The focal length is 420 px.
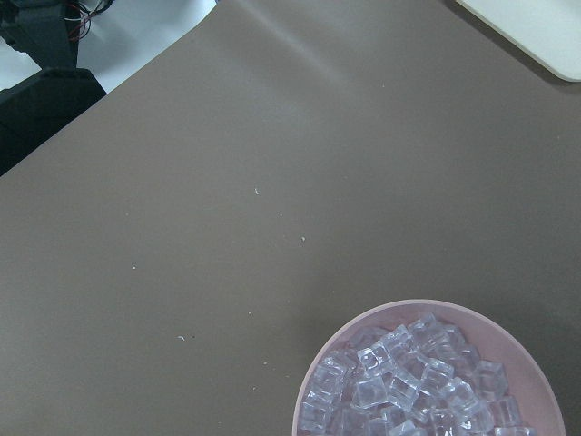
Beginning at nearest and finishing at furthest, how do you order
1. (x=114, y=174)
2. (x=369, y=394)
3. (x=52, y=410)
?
(x=369, y=394) → (x=52, y=410) → (x=114, y=174)

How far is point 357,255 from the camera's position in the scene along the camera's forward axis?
43.9cm

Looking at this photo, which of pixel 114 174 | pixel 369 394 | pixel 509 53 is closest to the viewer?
pixel 369 394

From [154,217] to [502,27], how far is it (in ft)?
1.531

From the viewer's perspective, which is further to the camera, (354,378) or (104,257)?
(104,257)

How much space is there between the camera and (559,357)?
41.5 cm

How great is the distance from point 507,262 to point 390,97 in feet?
0.723

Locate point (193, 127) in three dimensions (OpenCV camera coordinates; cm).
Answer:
(-10.9, -10.4, 47.3)

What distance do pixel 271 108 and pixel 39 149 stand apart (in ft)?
0.853

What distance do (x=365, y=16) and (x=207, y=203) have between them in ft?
0.980

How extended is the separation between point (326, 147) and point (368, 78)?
101 mm

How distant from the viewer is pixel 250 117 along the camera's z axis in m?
0.477

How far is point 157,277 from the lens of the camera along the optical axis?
430 millimetres

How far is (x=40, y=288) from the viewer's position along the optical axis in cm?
42.6

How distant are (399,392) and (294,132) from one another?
0.934 feet

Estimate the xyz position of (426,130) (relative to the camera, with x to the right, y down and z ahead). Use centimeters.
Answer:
(15.2, -10.2, 47.6)

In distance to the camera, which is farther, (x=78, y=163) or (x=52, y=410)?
(x=78, y=163)

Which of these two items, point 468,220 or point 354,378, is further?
point 468,220

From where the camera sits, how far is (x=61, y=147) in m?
0.464

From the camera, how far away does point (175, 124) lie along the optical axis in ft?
1.552

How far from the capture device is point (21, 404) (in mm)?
398

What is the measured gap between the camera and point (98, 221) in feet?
1.457

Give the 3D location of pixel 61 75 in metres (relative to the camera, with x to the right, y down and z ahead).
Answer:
(-0.243, -0.153, 0.446)
